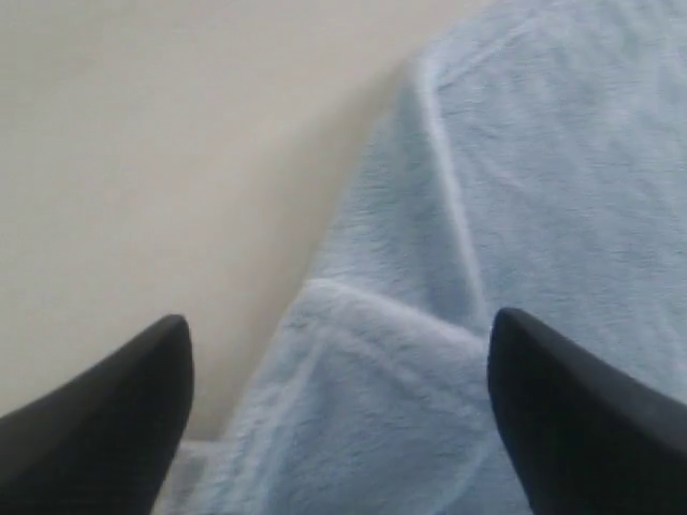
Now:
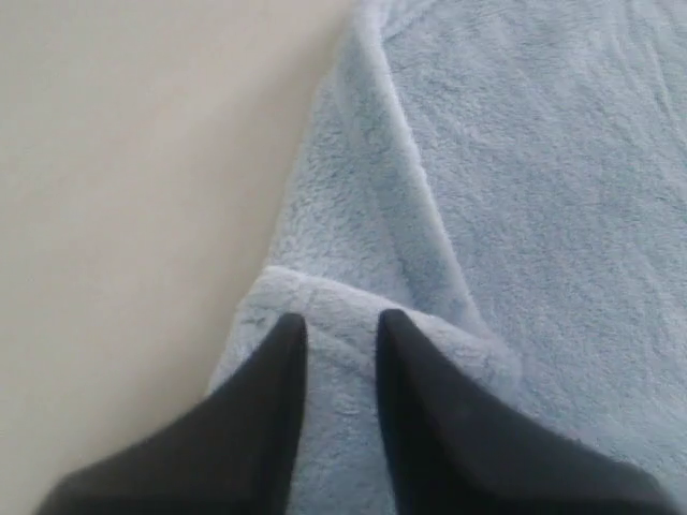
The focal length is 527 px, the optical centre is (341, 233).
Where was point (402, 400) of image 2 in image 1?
on the gripper
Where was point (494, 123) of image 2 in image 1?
[528, 170]
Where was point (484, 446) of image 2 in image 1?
on the gripper
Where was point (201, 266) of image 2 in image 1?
[258, 270]
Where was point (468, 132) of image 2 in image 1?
[504, 176]
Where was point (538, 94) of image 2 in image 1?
[572, 147]
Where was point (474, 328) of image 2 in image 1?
hidden
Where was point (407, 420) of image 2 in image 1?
on the gripper
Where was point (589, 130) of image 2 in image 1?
[618, 184]
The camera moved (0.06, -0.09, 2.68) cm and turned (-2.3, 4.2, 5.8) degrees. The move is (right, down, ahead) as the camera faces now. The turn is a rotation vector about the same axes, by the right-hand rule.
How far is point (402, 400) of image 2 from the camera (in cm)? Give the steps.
Match in image 1: it moves with the camera, so can't triangulate
Estimated depth ~ 11.1 cm
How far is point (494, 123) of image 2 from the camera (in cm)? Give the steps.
Match in image 1: (528, 170)
Lens distortion: small
Without the rotation = (528, 170) rotated by (2.3, -4.2, -5.8) degrees = (478, 134)
Parallax in x = 478 - 494 = -16 px
Pixels from centre = 478 - 341 = 137 px
Depth = (focal length * move right - pixels from centre * move ahead) / parallax = (527 * 0.06 - 137 * 2.68) / (-16) = (31.62 - 367.16) / (-16) = -335.54 / (-16) = 21.0 cm
